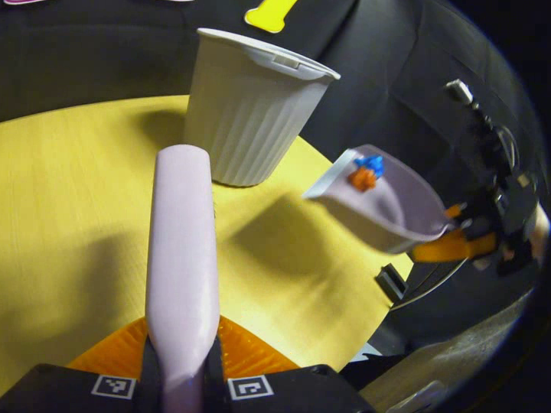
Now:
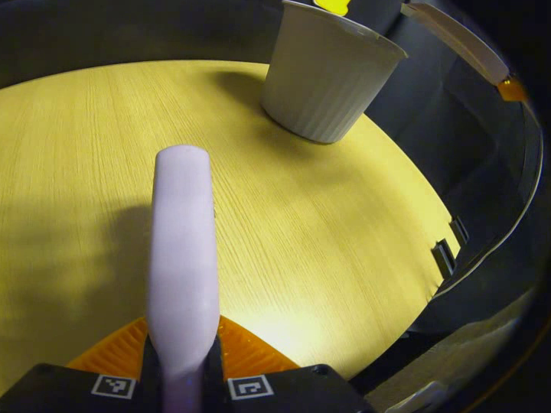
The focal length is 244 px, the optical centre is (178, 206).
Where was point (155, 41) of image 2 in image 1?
[75, 83]
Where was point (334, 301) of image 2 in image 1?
hidden
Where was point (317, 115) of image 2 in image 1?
[238, 155]
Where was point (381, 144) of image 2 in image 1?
[322, 164]
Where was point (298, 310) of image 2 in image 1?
hidden
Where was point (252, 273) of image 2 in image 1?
hidden
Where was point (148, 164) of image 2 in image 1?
[61, 235]
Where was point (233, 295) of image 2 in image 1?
hidden
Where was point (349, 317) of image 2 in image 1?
hidden
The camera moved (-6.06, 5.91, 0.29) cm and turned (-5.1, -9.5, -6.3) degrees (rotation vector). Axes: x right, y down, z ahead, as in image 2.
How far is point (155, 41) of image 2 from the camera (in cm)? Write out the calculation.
In image 1: (75, 83)
Lens distortion: too large to triangulate
Depth by eye ≈ 41.8 cm
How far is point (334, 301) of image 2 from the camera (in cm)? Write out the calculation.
In image 1: hidden, so can't triangulate
Depth by eye ≈ 20.8 cm
